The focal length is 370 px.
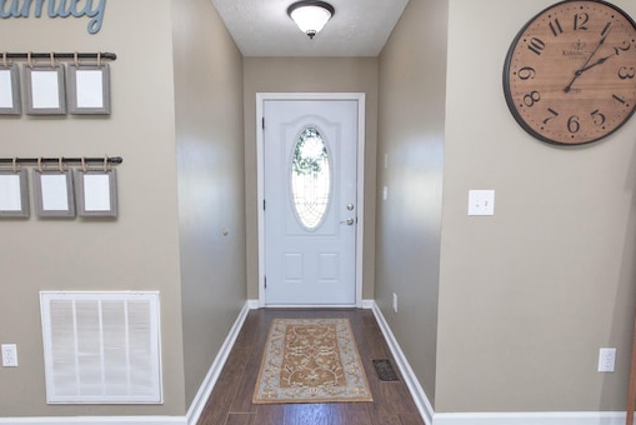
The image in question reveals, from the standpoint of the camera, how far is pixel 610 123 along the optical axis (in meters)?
1.78

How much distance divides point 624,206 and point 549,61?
81cm

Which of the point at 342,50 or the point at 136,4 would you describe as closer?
the point at 136,4

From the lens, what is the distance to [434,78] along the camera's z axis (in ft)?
6.37

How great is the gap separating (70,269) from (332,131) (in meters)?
2.49

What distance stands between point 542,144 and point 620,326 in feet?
3.35

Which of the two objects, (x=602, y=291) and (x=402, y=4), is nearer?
(x=602, y=291)

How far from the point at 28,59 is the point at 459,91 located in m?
2.04

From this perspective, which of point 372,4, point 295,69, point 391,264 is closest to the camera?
point 372,4

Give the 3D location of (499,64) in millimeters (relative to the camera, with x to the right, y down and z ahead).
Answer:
(862, -707, 1770)

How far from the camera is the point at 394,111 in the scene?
9.42ft

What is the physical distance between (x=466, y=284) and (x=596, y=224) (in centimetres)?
71

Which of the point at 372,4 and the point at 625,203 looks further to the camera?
the point at 372,4

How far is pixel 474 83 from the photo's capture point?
177cm

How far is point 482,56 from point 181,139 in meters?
1.52

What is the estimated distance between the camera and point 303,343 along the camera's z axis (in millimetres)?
2972

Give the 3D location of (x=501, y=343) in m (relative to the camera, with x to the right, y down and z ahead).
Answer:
(0.94, 0.67, 1.92)

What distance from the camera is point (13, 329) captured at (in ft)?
6.11

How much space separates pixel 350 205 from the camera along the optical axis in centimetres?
369

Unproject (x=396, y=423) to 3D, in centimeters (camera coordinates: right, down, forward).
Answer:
(43, 114, 202)

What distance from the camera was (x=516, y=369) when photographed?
1935 mm

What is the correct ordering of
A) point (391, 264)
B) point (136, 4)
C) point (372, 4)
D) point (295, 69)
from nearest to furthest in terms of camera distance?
point (136, 4) → point (372, 4) → point (391, 264) → point (295, 69)

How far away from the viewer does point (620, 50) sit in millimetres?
1739
